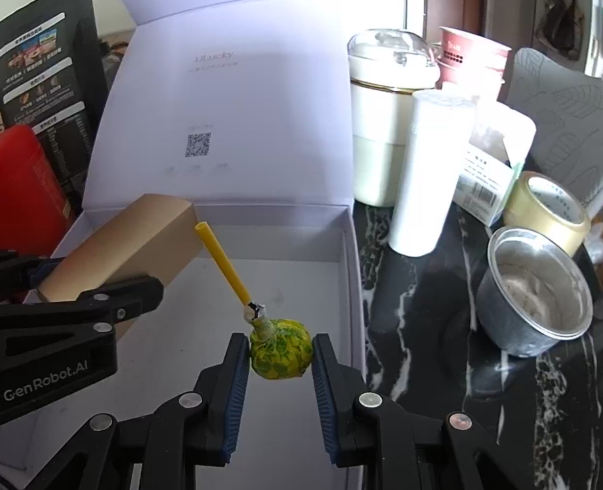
Would the foil cup at pixel [537, 291] be more than 30 centimeters from the camera in this shot? Answer: No
is the black marble table at pixel [434, 320] further away than 41 centimeters from cam Answer: No
Assess if the white jar at pixel [385, 124] is at a larger distance from the camera than the surface at [420, 107]. Answer: Yes
Next, the distance between the surface at [172, 28] and the white tumbler at pixel [429, 173]. (Unit: centimeters) Round it. Answer: 28 centimeters
Of the yellow-green wrapper at pixel [280, 352] and the gold box at pixel [130, 242], which one is farther from the camera? Answer: The gold box
Answer this for the image: the white tumbler at pixel [429, 173] closer to the camera than the surface at [172, 28]? Answer: Yes
The surface at [364, 115] — depth? (Unit: centimeters) Round it. Answer: 22 centimeters
